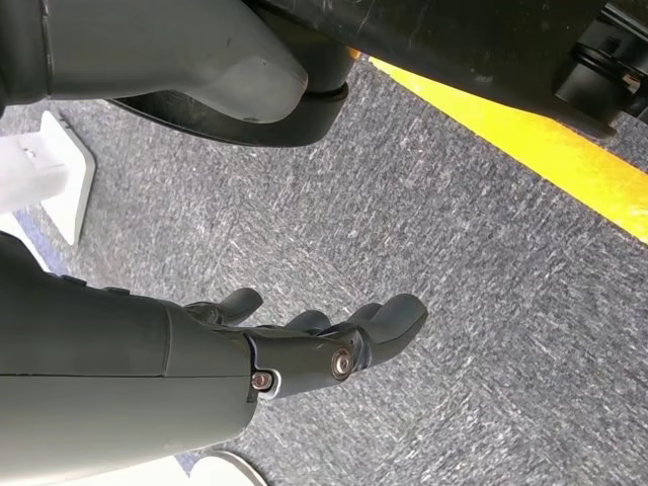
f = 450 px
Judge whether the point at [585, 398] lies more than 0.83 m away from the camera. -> no
